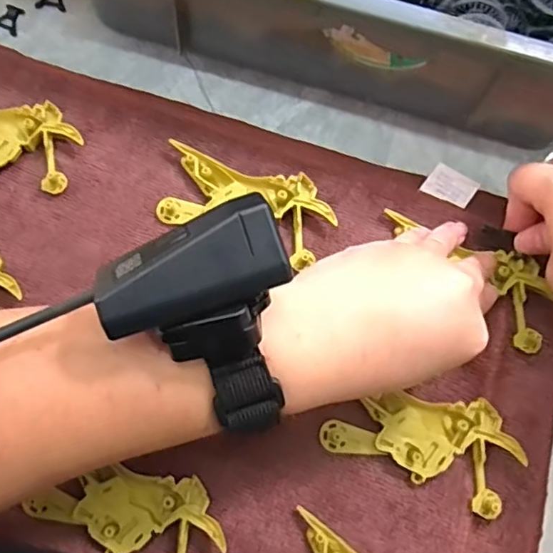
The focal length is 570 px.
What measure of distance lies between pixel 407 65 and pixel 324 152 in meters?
0.072

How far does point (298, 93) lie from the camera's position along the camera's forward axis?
1.224 feet

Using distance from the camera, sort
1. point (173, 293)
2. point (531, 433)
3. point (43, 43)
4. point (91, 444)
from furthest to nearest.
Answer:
point (43, 43) → point (531, 433) → point (91, 444) → point (173, 293)

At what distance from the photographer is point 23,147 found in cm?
33.2

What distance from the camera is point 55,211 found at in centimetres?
33.2

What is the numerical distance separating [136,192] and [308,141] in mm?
115

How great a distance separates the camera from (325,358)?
23.7cm

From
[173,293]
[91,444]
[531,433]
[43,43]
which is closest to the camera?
[173,293]

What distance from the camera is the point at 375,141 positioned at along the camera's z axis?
14.59 inches

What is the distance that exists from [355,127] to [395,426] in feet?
0.612

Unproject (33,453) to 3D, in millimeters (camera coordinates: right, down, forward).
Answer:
(-90, 65, 208)

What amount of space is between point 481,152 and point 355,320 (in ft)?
0.633

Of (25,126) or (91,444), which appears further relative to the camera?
(25,126)

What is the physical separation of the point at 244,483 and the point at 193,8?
0.270m

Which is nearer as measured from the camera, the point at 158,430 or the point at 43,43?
the point at 158,430

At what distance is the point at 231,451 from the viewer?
30.3 cm

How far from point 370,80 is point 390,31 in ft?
0.156

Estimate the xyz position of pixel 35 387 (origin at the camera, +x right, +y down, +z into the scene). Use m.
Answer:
(-0.089, 0.041, 0.208)

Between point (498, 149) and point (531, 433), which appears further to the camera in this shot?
point (498, 149)

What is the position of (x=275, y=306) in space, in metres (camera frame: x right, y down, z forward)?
(-0.001, 0.012, 0.238)

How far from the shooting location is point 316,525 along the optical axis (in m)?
0.297

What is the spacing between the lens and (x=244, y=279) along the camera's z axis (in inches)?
7.84

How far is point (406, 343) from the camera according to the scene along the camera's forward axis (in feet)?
0.815
